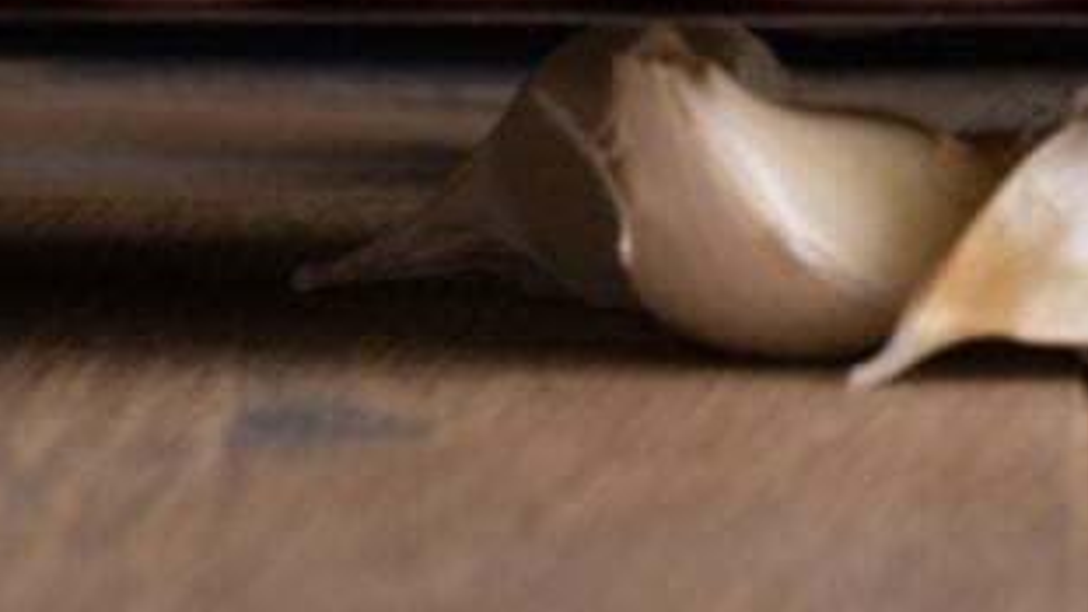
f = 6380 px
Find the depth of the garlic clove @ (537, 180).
Looks like 33.1 centimetres.

